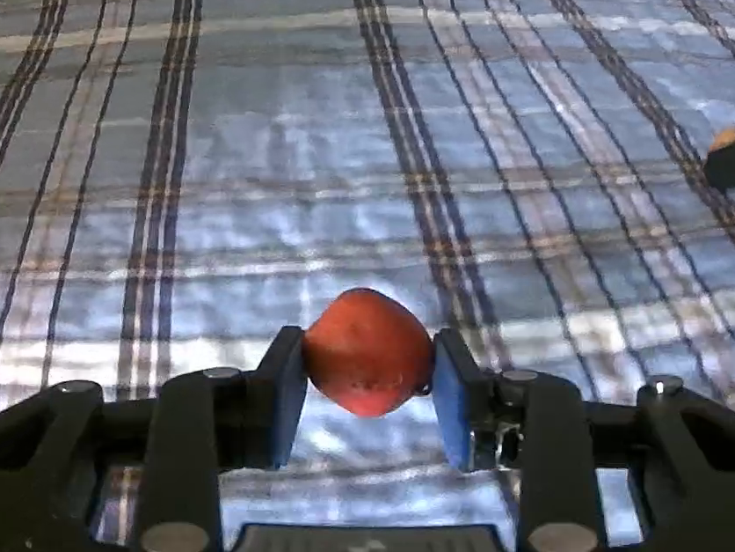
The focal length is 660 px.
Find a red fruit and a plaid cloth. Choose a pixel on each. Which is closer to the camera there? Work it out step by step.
Red fruit: at (369, 355), depth: about 14.0 cm
Plaid cloth: at (125, 152), depth: about 27.0 cm
Compare the depths: 14.0 < 27.0
Closer to the camera: red fruit
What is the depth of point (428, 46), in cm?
34.3
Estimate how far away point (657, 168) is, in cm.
27.3
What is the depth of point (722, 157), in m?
0.239
